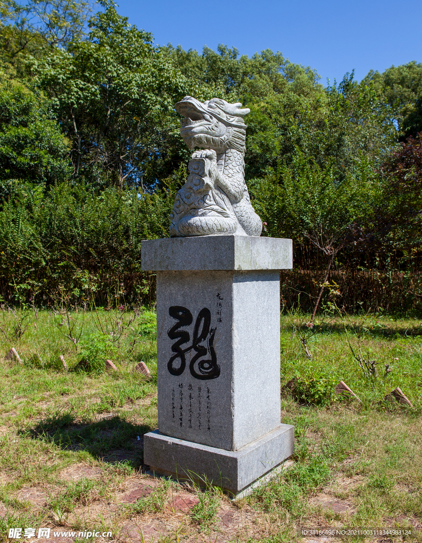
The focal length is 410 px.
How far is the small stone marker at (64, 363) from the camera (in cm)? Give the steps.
Opposite edges: (60, 355), (67, 371)
True size across the line of sight ≈ 22.4 cm
Apparent size = sqrt((67 - 60)^2 + (371 - 355)^2) = 17 px
Depth = focal length * true size / apparent size = 410 * 22.4 / 17 = 540.2 cm
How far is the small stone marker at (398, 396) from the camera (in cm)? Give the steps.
Opposite edges: (383, 397), (413, 406)
True size across the line of sight ≈ 28.7 cm
Apparent size = sqrt((413 - 383)^2 + (406 - 397)^2) = 31 px
Depth = focal length * true size / apparent size = 410 * 28.7 / 31 = 379.6 cm
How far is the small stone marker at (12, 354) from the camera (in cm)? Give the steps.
Opposite edges: (4, 357), (22, 361)
True size across the line of sight ≈ 24.1 cm
Apparent size = sqrt((22 - 4)^2 + (361 - 357)^2) = 18 px
Depth = focal length * true size / apparent size = 410 * 24.1 / 18 = 548.9 cm
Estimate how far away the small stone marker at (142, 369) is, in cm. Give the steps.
Opposite edges: (135, 365), (150, 376)
True size across the line of sight ≈ 22.5 cm
Apparent size = sqrt((150 - 135)^2 + (376 - 365)^2) = 19 px
Depth = focal length * true size / apparent size = 410 * 22.5 / 19 = 485.5 cm
